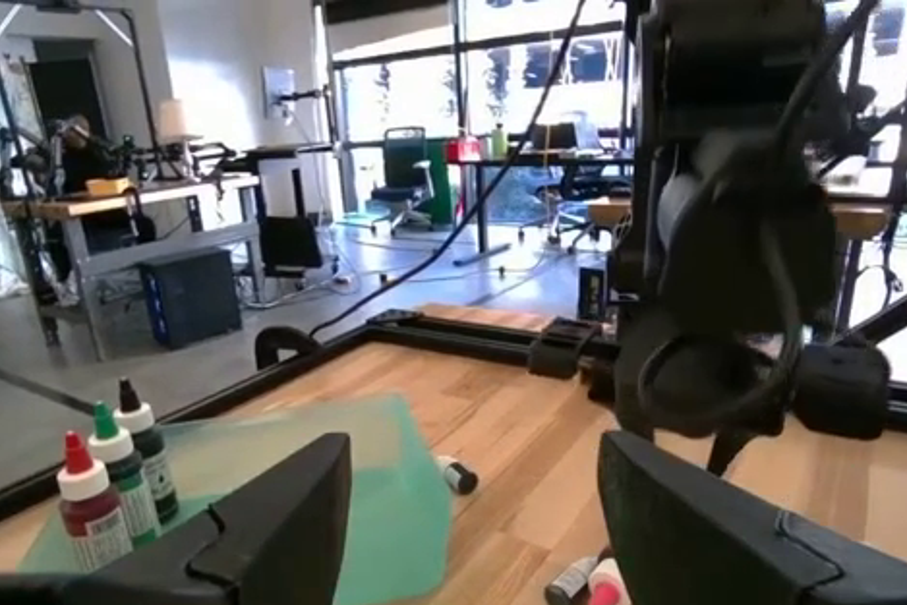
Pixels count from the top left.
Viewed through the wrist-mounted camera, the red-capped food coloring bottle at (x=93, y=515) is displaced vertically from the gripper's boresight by 170 mm down.
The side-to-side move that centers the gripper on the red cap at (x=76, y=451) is 223 mm to the left.
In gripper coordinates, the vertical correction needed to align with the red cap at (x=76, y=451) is 131 mm down.
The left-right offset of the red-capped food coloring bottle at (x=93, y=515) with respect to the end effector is 214 mm to the left.
